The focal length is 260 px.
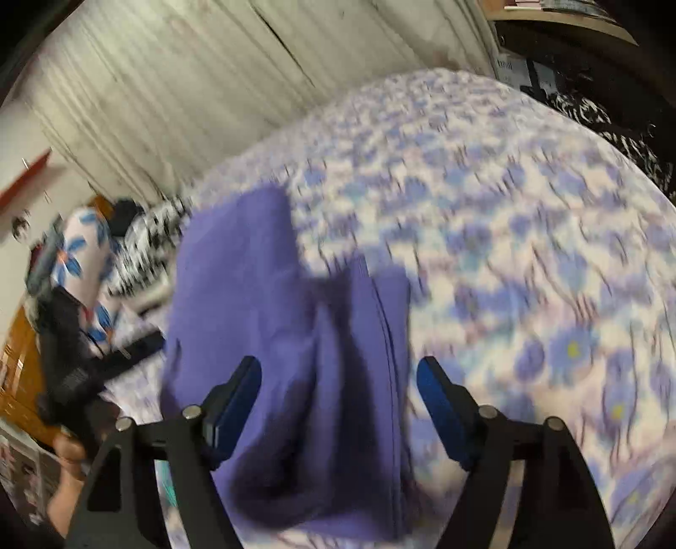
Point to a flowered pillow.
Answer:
[80, 270]

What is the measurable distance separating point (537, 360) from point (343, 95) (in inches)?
46.16

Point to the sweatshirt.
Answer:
(271,338)

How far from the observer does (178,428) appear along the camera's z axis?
0.200 feet

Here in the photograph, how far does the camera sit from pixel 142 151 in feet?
3.209

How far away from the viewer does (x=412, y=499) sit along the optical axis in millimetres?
143

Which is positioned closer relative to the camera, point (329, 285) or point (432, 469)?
point (432, 469)

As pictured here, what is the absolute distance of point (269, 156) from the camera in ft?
2.575

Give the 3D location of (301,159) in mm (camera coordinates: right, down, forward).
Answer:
(-97, -338, 605)

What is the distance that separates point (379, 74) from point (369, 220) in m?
1.059

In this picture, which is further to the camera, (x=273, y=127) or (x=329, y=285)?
(x=273, y=127)

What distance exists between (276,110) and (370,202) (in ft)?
3.455

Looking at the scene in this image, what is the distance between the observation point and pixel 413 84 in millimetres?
638

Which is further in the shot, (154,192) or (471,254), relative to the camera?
(154,192)

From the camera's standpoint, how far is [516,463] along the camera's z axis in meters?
0.122

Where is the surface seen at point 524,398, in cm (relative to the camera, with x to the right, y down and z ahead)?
(14.3, 8.3, 14.7)

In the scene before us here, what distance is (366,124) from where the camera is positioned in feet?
1.856

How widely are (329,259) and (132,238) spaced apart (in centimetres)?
65.3

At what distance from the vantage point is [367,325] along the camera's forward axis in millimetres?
228
